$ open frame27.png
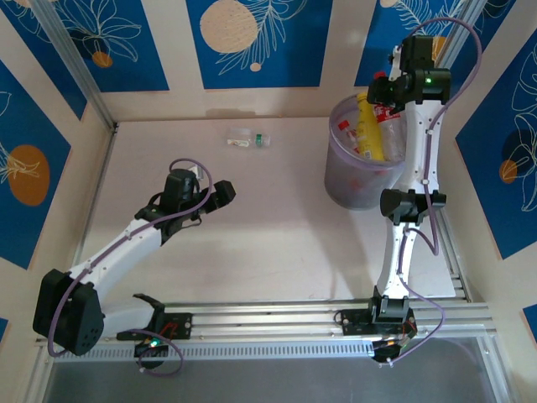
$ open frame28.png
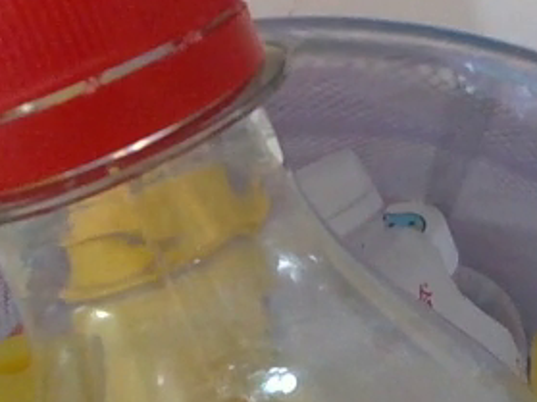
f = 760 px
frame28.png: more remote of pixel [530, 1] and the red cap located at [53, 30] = pixel [530, 1]
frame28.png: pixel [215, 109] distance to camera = 0.07 meters
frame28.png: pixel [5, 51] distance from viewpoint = 0.06 meters
